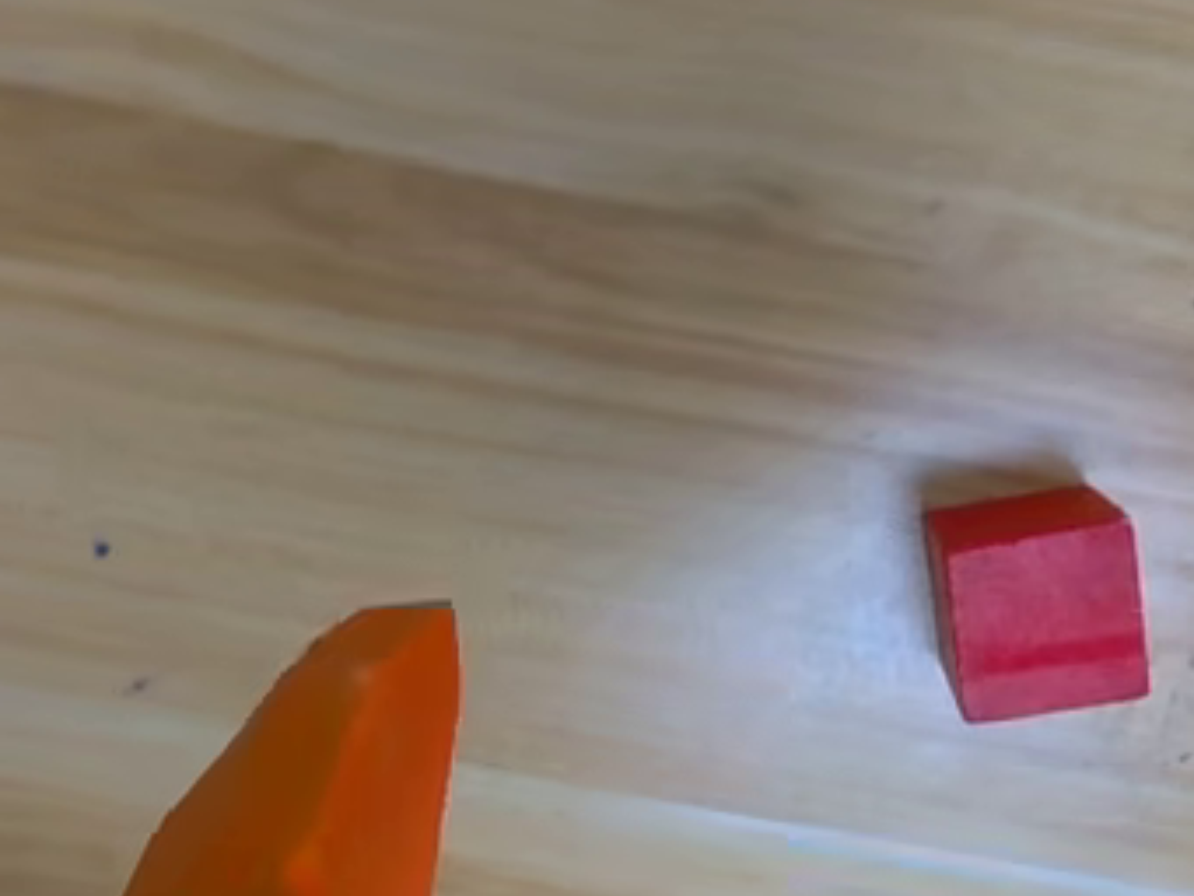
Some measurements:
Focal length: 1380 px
> Hey, quick question: would the red cube at pixel column 1034, row 600 be too wide for the gripper if the fingers open to 11 cm?
No.
> Right or left? Which way must the red cube at pixel column 1034, row 600 be moved for it to appear horizontally centred in the photo?
Left.
